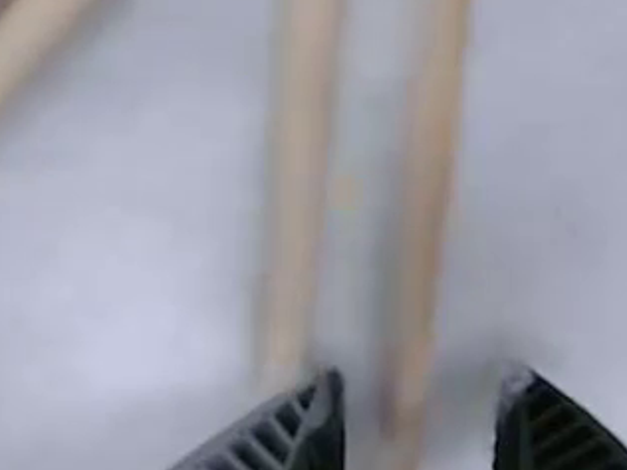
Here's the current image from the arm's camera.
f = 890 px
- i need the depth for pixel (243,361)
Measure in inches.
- It's about 5.0 in away.
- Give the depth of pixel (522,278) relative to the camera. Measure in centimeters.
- Depth: 12.3 cm.
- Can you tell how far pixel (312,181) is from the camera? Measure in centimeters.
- Looks like 11.3 cm.
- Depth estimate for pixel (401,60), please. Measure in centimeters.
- Roughly 10.6 cm.
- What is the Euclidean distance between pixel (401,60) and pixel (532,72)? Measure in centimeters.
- Somewhere around 1.6 cm.
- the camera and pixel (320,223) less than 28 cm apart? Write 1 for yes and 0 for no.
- 1
